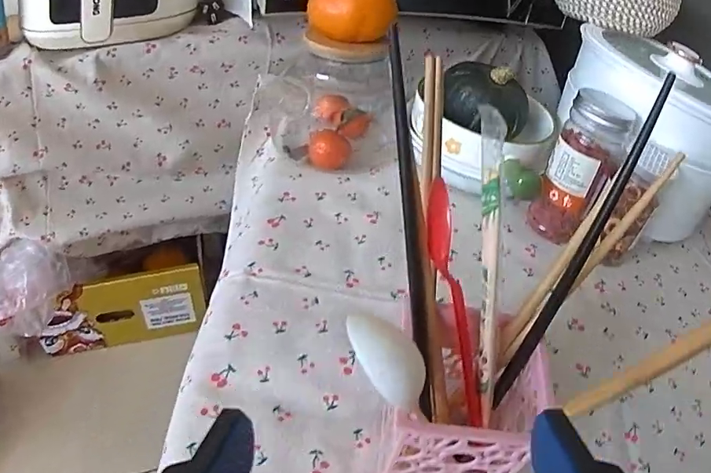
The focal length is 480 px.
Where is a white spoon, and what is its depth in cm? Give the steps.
Pixel: (387, 358)
Endpoints: (365, 373), (414, 343)
Apparent size = √((414 - 365)² + (373 - 343)²) = 57 px
Physical size ≈ 2.4 cm
Distance from the camera = focal length × physical size / apparent size = 480 × 2.4 / 57 = 20.2 cm
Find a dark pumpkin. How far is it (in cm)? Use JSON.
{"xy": [483, 95], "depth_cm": 43.2}
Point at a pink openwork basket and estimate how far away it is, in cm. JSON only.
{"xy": [458, 452], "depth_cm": 21.7}
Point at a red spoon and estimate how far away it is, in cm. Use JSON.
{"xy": [441, 239], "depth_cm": 21.1}
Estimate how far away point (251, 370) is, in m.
0.307
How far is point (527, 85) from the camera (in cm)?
70.0
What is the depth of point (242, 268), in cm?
36.3
